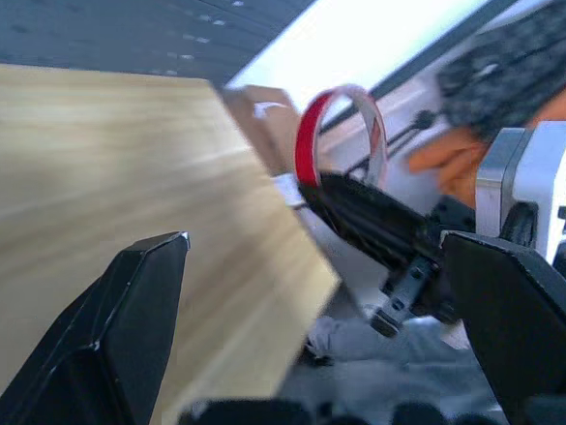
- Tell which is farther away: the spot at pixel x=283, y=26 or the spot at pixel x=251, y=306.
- the spot at pixel x=283, y=26
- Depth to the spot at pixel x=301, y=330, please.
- 34.3 cm
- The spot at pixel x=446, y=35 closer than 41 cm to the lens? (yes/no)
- no
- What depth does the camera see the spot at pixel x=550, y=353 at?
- 6.6 cm
